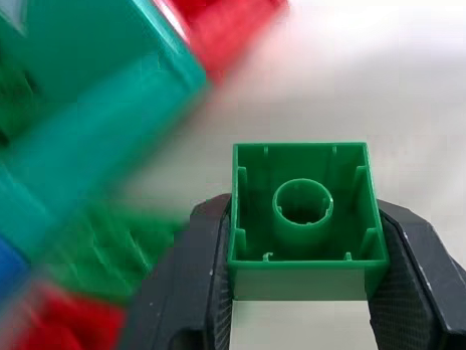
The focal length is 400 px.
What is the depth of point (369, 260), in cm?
7.6
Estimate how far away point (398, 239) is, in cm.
7.5
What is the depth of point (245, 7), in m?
0.244
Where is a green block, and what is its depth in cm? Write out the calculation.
Position in the image: (306, 235)
Endpoints: (308, 143), (308, 300)
Span in pixels = 300 - 143 = 157 px
True span ≈ 3.6 cm
Depth = focal length · true span / span in pixels = 400 · 3.6 / 157 = 9.2 cm
